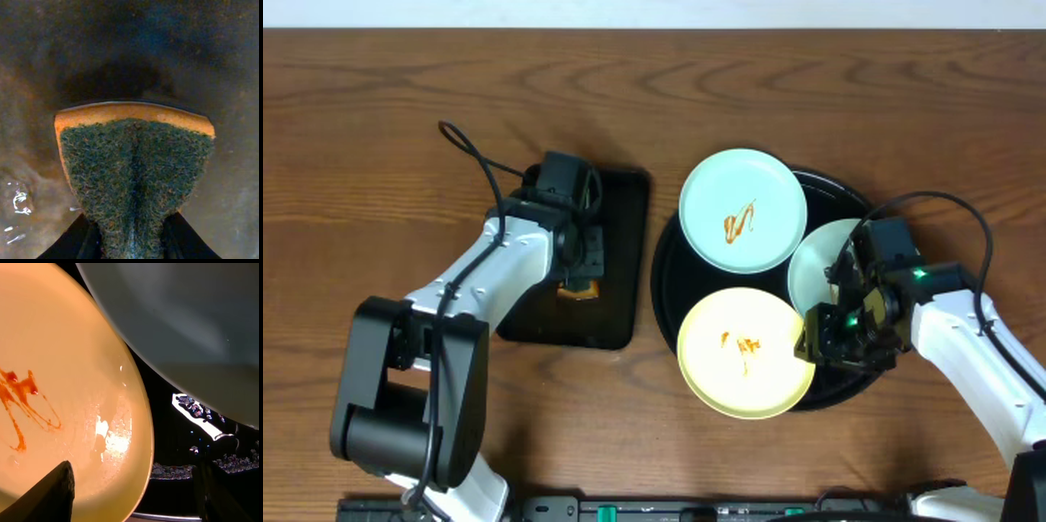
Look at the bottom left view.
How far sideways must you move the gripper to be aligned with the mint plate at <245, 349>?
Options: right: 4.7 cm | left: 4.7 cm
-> right: 4.7 cm
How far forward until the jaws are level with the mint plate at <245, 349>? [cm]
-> 2.0 cm
